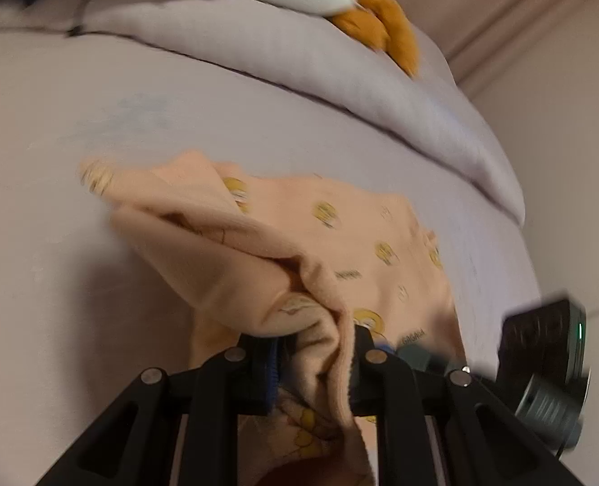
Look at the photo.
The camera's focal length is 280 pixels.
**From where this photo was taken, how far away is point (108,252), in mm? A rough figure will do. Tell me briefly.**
From the lens, point (108,252) is about 145 mm away.

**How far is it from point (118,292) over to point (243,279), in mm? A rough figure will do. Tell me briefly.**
In the real scene, point (118,292) and point (243,279) are separated by 103 mm, point to point.

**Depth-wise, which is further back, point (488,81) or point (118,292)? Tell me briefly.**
From the camera's viewpoint, the farther of point (488,81) and point (118,292) is point (488,81).

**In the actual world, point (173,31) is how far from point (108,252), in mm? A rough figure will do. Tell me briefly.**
The vector from point (173,31) to point (108,252) has a length of 244 mm.

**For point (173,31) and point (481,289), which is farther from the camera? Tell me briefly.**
Seen from the camera, of point (173,31) and point (481,289) the further one is point (481,289).

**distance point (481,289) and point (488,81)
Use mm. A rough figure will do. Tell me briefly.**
The estimated distance from point (488,81) to point (481,289) is 1318 mm.

